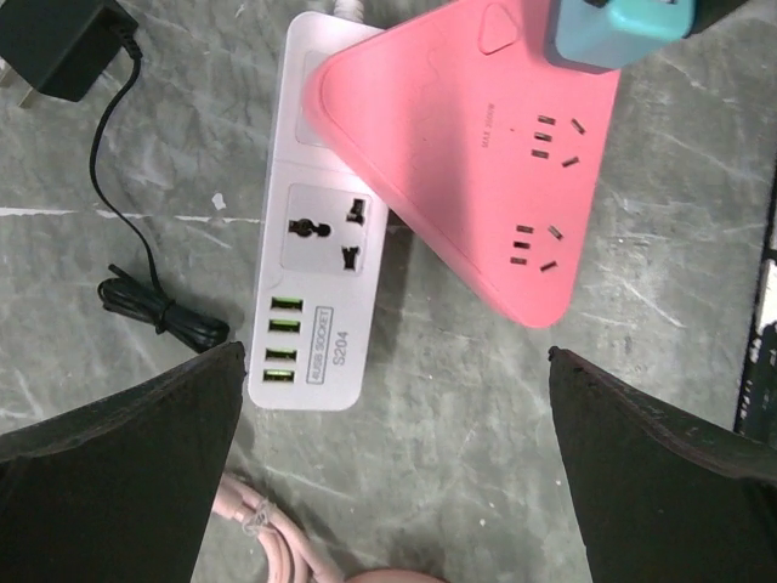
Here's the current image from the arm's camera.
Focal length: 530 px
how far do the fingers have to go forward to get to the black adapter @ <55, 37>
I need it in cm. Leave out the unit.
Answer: 14.0
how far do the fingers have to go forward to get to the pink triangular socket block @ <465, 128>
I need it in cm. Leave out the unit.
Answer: 8.5
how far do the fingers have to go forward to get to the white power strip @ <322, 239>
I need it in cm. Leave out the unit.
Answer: 7.1
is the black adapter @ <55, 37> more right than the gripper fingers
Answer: no
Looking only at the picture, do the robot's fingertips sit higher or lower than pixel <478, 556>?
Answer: higher
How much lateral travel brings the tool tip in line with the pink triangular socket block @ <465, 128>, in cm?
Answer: 2.3 right
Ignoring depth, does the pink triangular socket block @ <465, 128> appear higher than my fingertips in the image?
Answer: yes
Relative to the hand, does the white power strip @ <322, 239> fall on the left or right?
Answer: left
